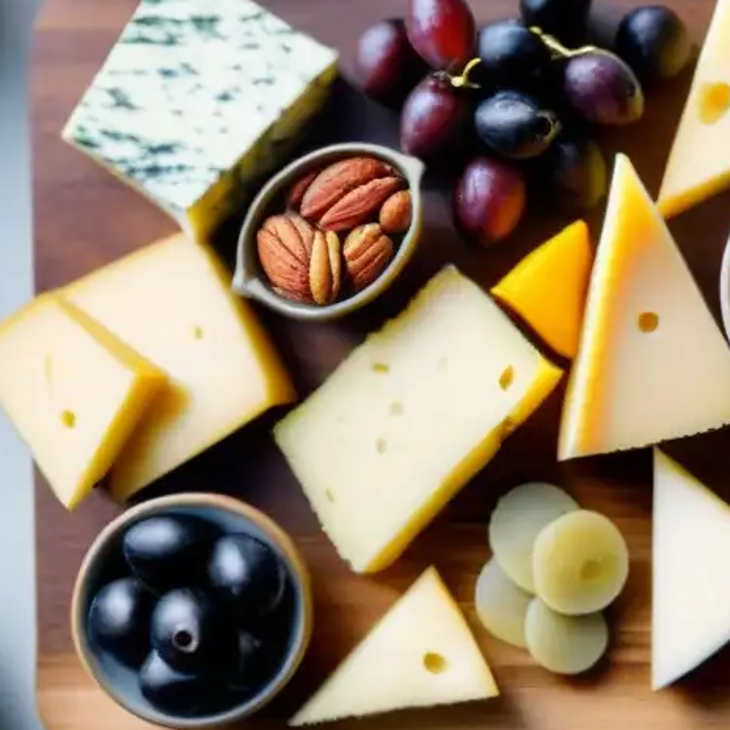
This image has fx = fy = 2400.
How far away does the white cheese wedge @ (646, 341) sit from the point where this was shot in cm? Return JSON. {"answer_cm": 72.0}
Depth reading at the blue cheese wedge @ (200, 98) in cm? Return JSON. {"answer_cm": 71.6}
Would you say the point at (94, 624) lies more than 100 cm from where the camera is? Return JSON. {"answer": false}
